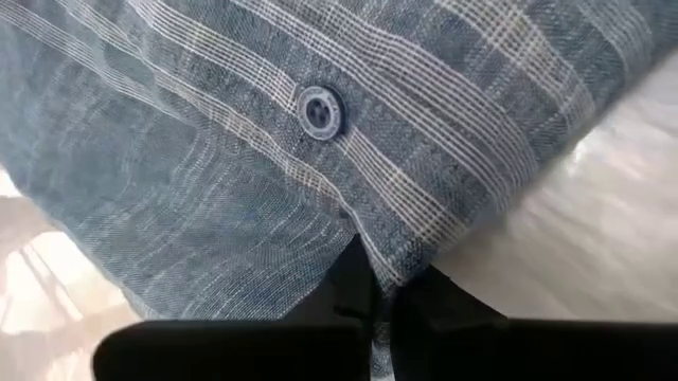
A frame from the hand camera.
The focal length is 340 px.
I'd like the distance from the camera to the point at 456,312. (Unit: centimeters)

~6.4 cm

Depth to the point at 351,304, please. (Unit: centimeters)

~6.6 cm

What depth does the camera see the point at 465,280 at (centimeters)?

~11.1 cm

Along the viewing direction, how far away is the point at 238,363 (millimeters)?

~36 mm

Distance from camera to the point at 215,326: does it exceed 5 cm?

no

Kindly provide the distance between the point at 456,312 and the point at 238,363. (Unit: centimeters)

~4.3 cm

